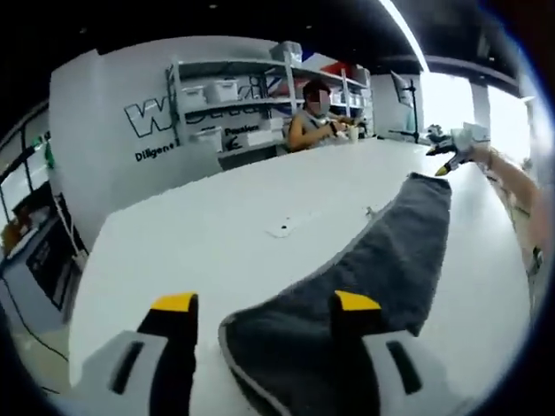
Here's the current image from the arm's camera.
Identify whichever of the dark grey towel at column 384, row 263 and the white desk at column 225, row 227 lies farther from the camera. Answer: white desk
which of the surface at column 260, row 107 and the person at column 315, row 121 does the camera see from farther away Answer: surface at column 260, row 107
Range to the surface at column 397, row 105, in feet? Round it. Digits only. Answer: 14
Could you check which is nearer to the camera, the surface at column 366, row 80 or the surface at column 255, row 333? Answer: surface at column 255, row 333
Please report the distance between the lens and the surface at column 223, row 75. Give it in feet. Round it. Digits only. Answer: 8
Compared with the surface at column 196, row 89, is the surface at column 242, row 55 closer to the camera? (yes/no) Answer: no
